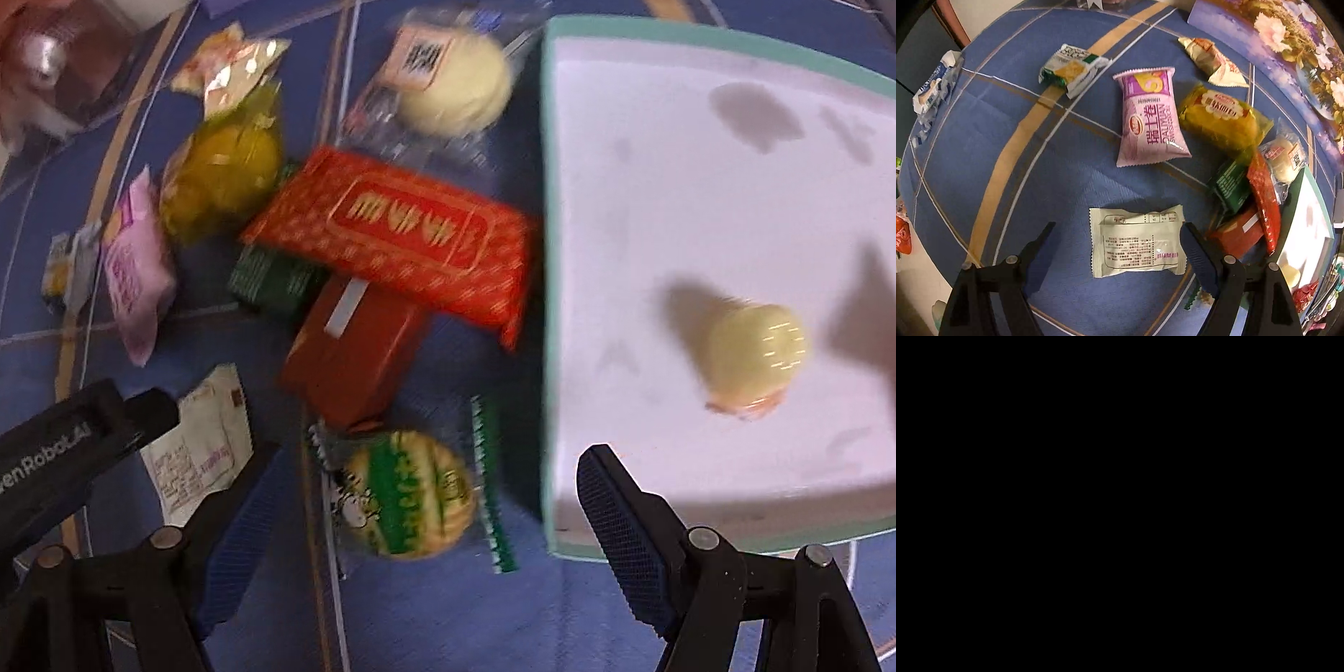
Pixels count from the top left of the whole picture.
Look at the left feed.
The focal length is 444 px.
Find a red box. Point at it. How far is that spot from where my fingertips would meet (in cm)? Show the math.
Where the fingertips would meet: at (432, 449), depth ≈ 12.9 cm
Red box: at (350, 352), depth ≈ 16.6 cm
Forward = object depth - fingertip depth = 16.6 - 12.9 = 3.7 cm
Right of the fingertips ≈ -3.1 cm
Down from the fingertips ≈ -2.7 cm
Straight-line distance = √(forward² + right² + down²) = √(3.7² + (-3.1)² + (-2.7)²) = 5.5 cm
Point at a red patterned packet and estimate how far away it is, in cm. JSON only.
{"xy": [393, 237], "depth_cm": 16.4}
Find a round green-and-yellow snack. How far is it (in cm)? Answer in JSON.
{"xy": [408, 493], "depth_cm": 15.1}
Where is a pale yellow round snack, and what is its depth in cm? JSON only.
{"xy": [757, 352], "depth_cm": 11.8}
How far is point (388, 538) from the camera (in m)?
0.149
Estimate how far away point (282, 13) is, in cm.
27.5
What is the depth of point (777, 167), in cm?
15.5
